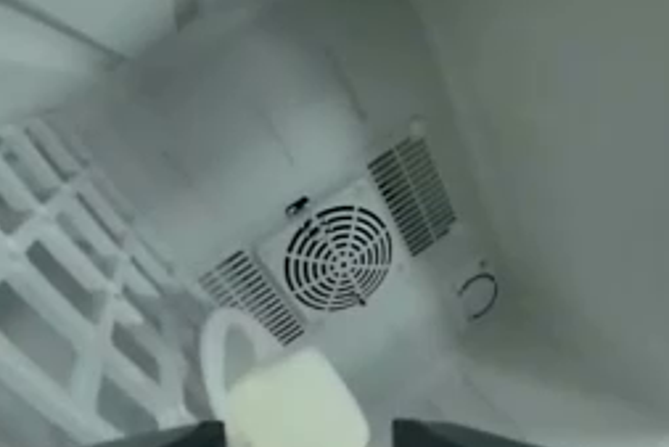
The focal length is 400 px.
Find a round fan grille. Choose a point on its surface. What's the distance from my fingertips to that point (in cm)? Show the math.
Where the fingertips would meet: pixel (351, 411), depth ≈ 11.0 cm
Round fan grille: pixel (339, 255), depth ≈ 27.5 cm
Forward = object depth - fingertip depth = 27.5 - 11.0 = 16.5 cm
Right of the fingertips ≈ 0.3 cm
Down from the fingertips ≈ -3.4 cm
Straight-line distance = √(forward² + right² + down²) = √(16.5² + 0.3² + (-3.4)²) = 16.8 cm
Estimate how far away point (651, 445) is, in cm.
21.8
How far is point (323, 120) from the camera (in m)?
0.25
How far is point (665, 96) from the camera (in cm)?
13.5
